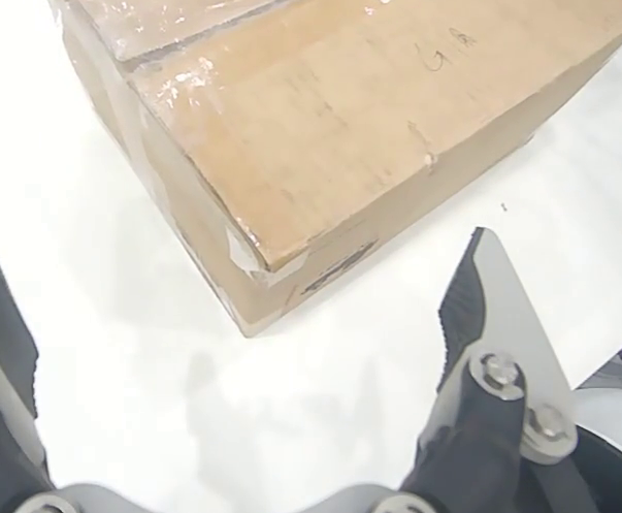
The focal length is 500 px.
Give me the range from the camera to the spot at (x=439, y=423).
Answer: About 0.090 m
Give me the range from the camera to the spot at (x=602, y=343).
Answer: About 0.395 m
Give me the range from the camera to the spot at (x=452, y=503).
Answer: About 0.071 m
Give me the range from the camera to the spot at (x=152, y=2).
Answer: About 0.235 m
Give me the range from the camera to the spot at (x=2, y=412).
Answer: About 0.071 m
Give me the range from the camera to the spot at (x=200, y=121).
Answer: About 0.218 m
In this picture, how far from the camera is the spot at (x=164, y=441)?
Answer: About 0.323 m
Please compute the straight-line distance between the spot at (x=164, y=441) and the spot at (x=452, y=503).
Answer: About 0.291 m
